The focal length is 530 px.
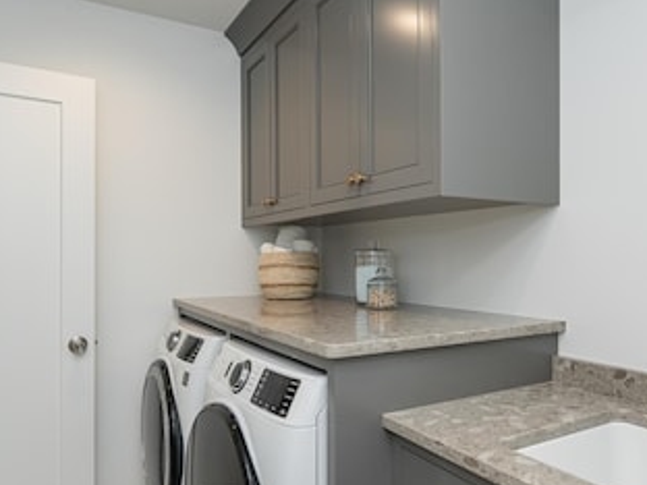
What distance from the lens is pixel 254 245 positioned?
2.85 meters

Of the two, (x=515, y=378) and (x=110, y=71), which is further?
(x=110, y=71)

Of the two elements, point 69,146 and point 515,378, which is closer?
point 515,378

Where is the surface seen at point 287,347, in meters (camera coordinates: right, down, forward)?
(-0.09, 0.28, 1.39)

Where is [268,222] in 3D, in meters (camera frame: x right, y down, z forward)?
(-0.24, -0.08, 2.50)

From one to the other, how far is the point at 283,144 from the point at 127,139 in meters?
0.78

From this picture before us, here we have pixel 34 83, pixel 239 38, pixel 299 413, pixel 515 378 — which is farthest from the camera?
pixel 239 38

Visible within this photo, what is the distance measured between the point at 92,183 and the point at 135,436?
1162mm

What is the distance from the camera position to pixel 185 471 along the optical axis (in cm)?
176

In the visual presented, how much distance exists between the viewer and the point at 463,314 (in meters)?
1.77

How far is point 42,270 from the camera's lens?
7.37 ft

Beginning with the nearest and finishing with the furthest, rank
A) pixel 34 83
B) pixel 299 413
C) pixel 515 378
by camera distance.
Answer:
pixel 299 413
pixel 515 378
pixel 34 83

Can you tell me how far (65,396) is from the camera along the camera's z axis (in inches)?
89.4

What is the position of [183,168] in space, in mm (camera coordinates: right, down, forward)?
(-665, -353, 2689)

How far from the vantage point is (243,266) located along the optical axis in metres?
2.81

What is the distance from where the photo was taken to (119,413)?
8.18 ft

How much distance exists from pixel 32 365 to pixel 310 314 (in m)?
1.17

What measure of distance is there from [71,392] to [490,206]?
184cm

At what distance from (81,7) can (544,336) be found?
7.83ft

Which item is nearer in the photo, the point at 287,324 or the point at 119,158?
the point at 287,324

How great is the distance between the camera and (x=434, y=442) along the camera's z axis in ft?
3.41

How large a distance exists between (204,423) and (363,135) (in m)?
0.98

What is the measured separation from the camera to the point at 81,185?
2314 millimetres
